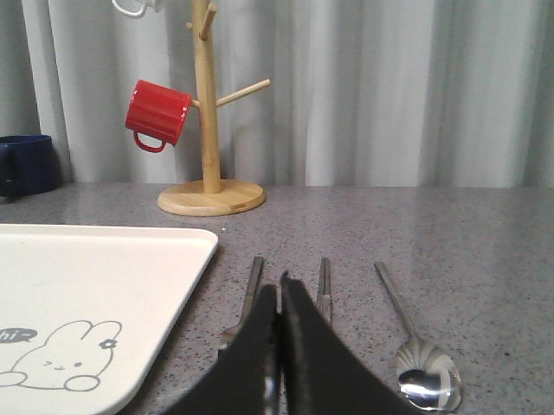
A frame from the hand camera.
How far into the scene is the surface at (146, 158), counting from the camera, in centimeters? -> I'd say 70.3 cm.
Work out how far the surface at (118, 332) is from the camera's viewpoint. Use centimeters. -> About 30.4 cm from the camera.
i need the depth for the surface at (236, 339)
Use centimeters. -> Depth: 8.4 cm.
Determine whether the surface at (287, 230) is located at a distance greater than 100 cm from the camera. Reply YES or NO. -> NO
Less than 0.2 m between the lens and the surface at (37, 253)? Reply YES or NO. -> NO
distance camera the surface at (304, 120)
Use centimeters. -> It's about 65.9 cm away.
